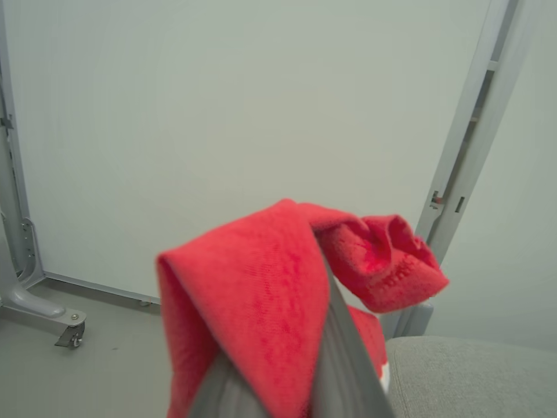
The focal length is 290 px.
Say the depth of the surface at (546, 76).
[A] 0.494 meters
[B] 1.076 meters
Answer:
[A]
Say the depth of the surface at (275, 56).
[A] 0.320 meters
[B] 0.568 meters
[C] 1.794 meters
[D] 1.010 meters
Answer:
[B]
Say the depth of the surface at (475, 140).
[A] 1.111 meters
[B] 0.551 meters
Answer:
[B]
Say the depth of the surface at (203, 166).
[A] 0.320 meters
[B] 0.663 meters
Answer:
[B]
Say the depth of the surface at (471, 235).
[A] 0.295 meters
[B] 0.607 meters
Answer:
[B]
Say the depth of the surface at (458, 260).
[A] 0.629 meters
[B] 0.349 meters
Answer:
[A]
